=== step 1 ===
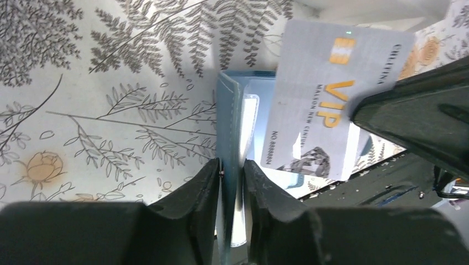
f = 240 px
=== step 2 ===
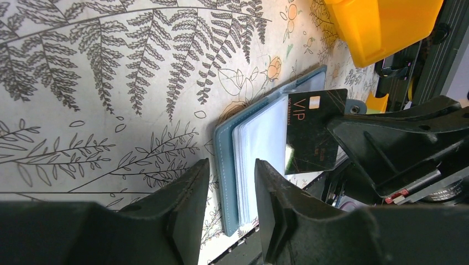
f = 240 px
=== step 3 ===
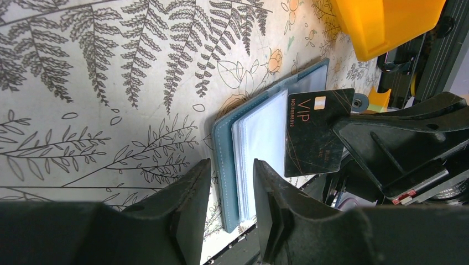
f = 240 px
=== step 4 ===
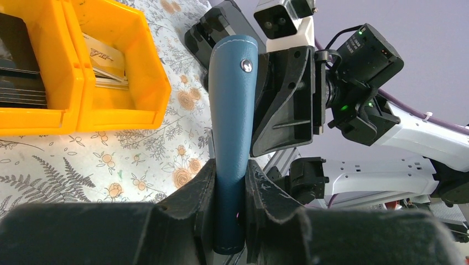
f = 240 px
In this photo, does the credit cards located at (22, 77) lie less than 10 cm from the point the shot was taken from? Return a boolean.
False

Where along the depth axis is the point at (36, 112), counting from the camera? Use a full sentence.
Looking through the camera, the point at (36, 112) is about 23.5 cm away.

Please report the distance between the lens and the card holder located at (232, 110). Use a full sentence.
The depth of the card holder located at (232, 110) is 11.4 cm.

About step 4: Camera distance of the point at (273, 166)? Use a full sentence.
The estimated depth of the point at (273, 166) from the camera is 65.9 cm.

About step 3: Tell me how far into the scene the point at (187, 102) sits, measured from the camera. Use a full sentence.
The distance from the camera to the point at (187, 102) is 12.6 cm.

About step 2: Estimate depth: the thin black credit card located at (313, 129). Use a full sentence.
The camera sees the thin black credit card located at (313, 129) at a depth of 21.1 cm.

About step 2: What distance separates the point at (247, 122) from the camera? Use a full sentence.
Judging by eye, the point at (247, 122) is 15.6 cm from the camera.

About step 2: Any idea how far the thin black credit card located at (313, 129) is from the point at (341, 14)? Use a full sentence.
The segment joining the thin black credit card located at (313, 129) and the point at (341, 14) has a length of 9.3 cm.

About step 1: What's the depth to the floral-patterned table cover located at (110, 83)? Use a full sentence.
The range from the camera to the floral-patterned table cover located at (110, 83) is 13.9 cm.

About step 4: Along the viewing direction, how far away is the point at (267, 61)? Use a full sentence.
From where the picture was taken, the point at (267, 61) is about 26.0 cm away.

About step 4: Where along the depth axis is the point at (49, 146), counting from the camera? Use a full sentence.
Looking through the camera, the point at (49, 146) is about 27.1 cm away.

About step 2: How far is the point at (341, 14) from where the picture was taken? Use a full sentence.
The picture puts the point at (341, 14) at a depth of 17.0 cm.

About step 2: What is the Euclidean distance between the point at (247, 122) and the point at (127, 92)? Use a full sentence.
Between the point at (247, 122) and the point at (127, 92), the distance is 7.8 cm.

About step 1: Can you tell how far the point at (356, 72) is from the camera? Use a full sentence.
In camera coordinates, the point at (356, 72) has a depth of 10.8 cm.

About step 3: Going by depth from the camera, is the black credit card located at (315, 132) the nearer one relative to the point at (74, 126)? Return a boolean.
False

